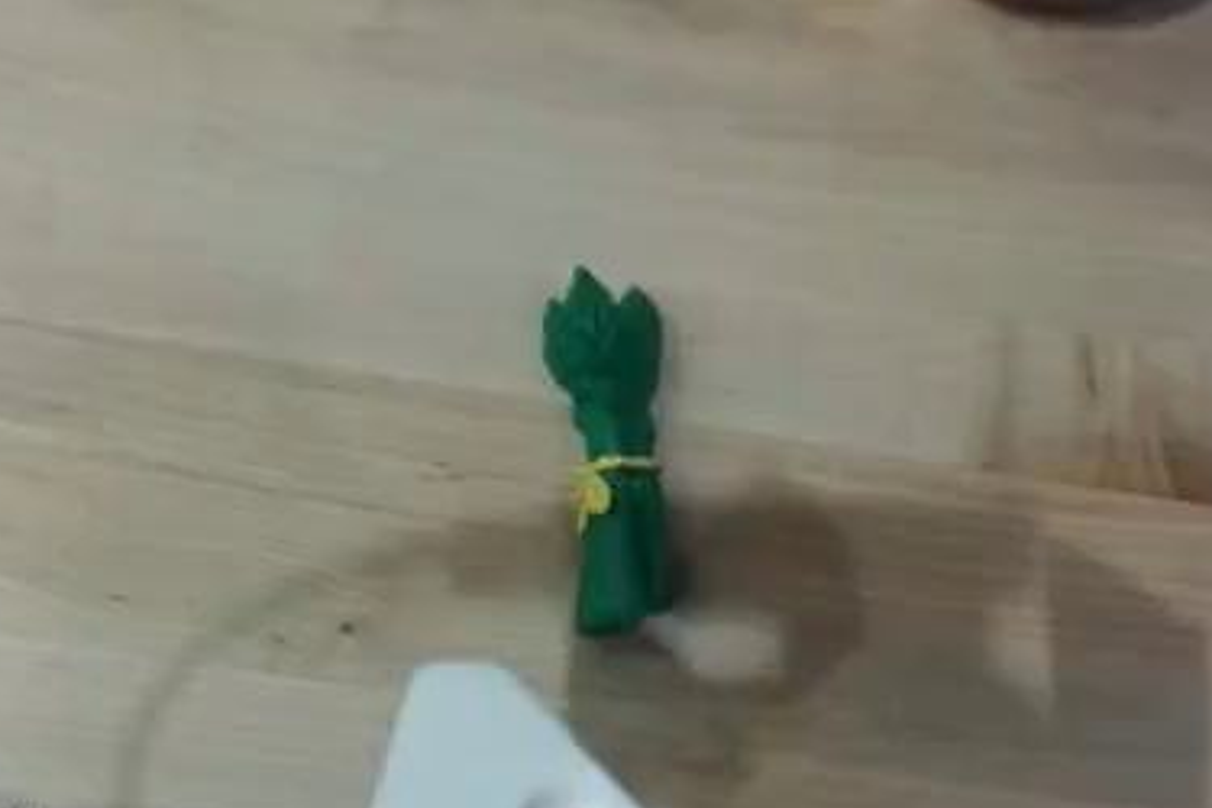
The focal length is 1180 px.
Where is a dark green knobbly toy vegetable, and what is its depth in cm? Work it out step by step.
Location: (606, 337)
Endpoints: (598, 281), (624, 632)
Size in the image = √((624 − 598)² + (632 − 281)²) = 352 px
Actual size ≈ 9.7 cm
Depth = focal length × actual size / size in the image = 1180 × 9.7 / 352 = 32.5 cm
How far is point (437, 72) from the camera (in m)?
0.357
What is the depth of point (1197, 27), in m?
0.359
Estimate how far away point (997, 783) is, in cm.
34.4
